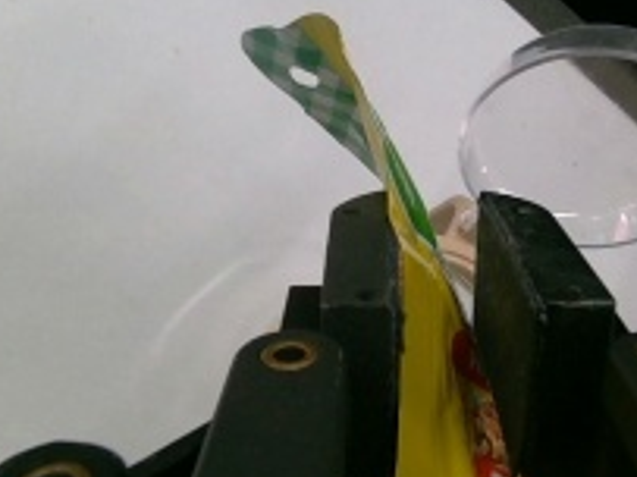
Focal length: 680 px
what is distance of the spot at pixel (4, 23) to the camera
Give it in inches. Around 12.0 inches.
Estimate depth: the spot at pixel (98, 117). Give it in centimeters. Roughly 30.6 centimeters.
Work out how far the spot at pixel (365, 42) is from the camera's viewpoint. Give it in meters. Roughly 0.382 meters from the viewpoint.
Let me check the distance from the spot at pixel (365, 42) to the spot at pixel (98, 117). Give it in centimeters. Around 15.6 centimeters, point to point.
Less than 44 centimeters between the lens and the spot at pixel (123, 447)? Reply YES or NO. YES
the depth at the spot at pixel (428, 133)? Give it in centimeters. The spot at pixel (428, 133) sits about 37.8 centimeters away.
